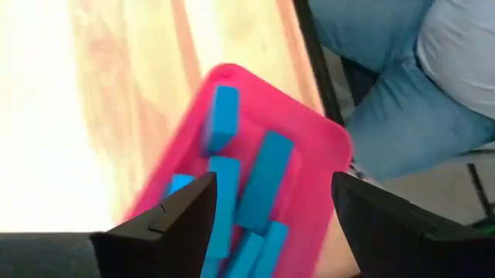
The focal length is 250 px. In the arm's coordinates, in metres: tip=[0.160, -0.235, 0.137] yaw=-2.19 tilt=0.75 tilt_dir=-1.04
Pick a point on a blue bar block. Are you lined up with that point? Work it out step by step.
Blue bar block: at (224, 165)
Spot straight below the gripper: (221, 201)
Offset right in the image ~ 0.001 m
Offset up in the image ~ 0.028 m
Image right, in the arm's axes = (cos(yaw), sin(yaw)) = (cos(-2.19), sin(-2.19)) = (-0.580, -0.814)
Image up, in the arm's axes = (-sin(yaw), cos(yaw)) = (0.814, -0.580)
Move = offset right * image right + offset up * image up = 0.001 * (-0.580, -0.814) + 0.028 * (0.814, -0.580) = (0.022, -0.017) m
New position = tip + move = (0.160, -0.235) + (0.022, -0.017) = (0.182, -0.252) m
Distance to move = sqrt(0.022**2 + (-0.017)**2) = 0.028 m
Lined up (within 0.02 m)? 0.028 >= 0.02, so no
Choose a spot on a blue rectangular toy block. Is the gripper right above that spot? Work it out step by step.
Blue rectangular toy block: at (241, 263)
Spot straight below the gripper: (221, 201)
Offset right in the image ~ 0.020 m
Offset up in the image ~ -0.045 m
Image right, in the arm's axes = (cos(yaw), sin(yaw)) = (cos(-2.19), sin(-2.19)) = (-0.580, -0.814)
Image up, in the arm's axes = (-sin(yaw), cos(yaw)) = (0.814, -0.580)
Move = offset right * image right + offset up * image up = 0.020 * (-0.580, -0.814) + (-0.045) * (0.814, -0.580) = (-0.048, 0.010) m
New position = tip + move = (0.160, -0.235) + (-0.048, 0.010) = (0.112, -0.225) m
Distance to move = sqrt((-0.048)**2 + 0.010**2) = 0.049 m
Lined up (within 0.02 m)? 0.049 >= 0.02, so no
